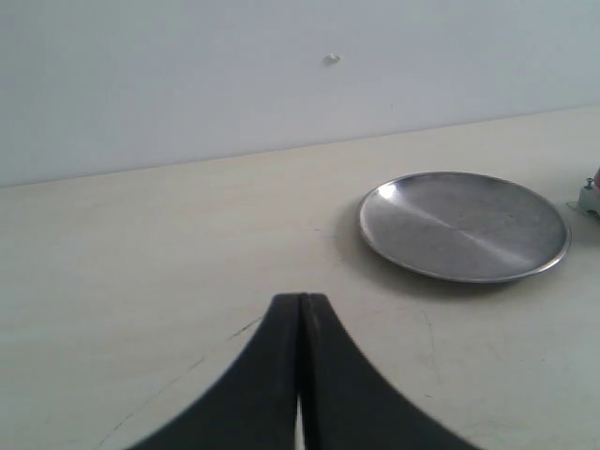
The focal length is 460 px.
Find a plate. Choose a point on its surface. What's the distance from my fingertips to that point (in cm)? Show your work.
Where the fingertips would meet: pixel (304, 327), depth ≈ 12.0 cm
Plate: pixel (446, 225), depth ≈ 48.0 cm
Forward = object depth - fingertip depth = 48.0 - 12.0 = 36.0 cm
Right of the fingertips ≈ 15.2 cm
Down from the fingertips ≈ -1.0 cm
Distance = sqrt(forward^2 + right^2 + down^2) = sqrt(36.0^2 + 15.2^2 + (-1.0)^2) = 39.1 cm
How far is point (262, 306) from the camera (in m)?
0.401
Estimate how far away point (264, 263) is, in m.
0.452
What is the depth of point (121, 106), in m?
0.625
